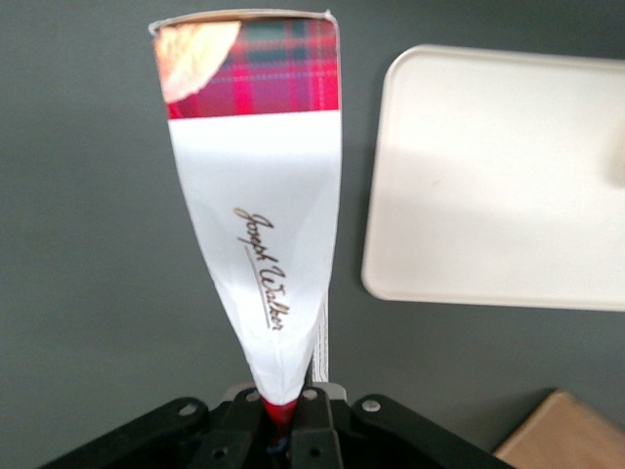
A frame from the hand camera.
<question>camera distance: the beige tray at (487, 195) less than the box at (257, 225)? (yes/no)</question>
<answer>no</answer>
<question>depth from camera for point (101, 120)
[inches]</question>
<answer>14.9 inches</answer>
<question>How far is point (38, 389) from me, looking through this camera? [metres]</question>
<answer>0.474 metres</answer>
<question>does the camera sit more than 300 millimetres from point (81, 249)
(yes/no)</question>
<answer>yes</answer>
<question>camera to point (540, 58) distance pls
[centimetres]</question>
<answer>37.3 centimetres</answer>
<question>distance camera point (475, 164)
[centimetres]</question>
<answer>40.4 centimetres</answer>
